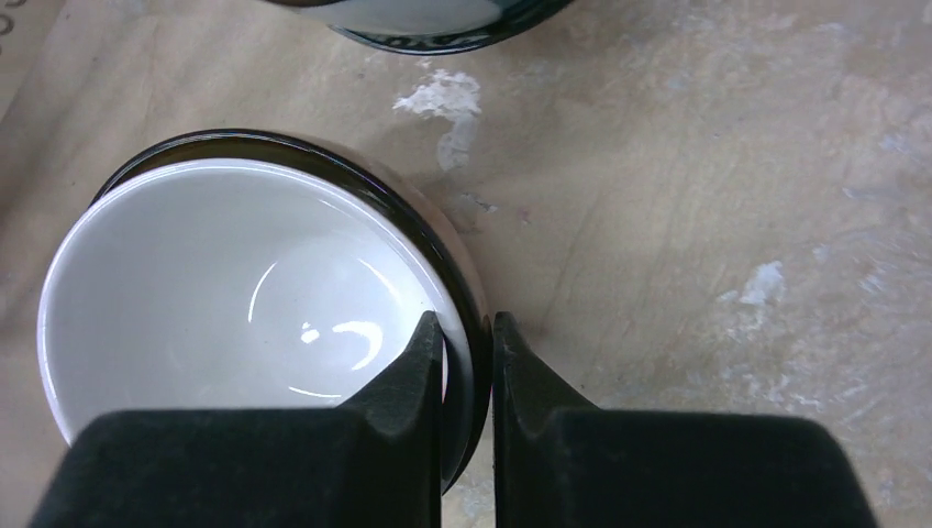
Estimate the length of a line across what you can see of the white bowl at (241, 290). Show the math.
Physical size ≈ 11.0 cm
Edges: (43, 288), (466, 332)
Size in the image = √((466 − 43)² + (332 − 288)²) = 425 px
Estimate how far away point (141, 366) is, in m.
0.144
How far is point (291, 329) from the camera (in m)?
0.167
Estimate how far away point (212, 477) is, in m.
0.031
